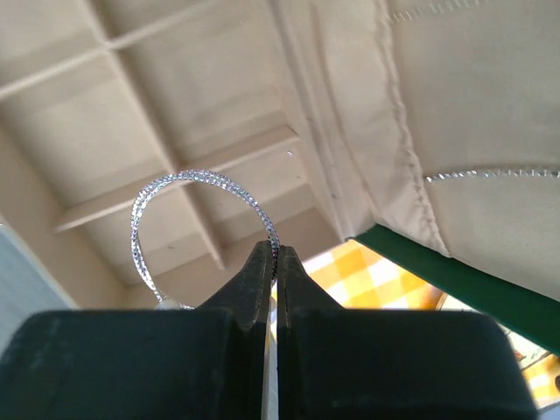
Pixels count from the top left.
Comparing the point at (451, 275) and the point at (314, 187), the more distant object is the point at (314, 187).
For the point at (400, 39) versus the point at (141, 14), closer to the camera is the point at (400, 39).
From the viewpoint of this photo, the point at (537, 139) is 4.4 inches away.
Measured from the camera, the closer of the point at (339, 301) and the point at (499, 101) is the point at (499, 101).
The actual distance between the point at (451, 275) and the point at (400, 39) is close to 4.5 inches.
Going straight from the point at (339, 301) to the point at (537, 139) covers 9.3 inches.
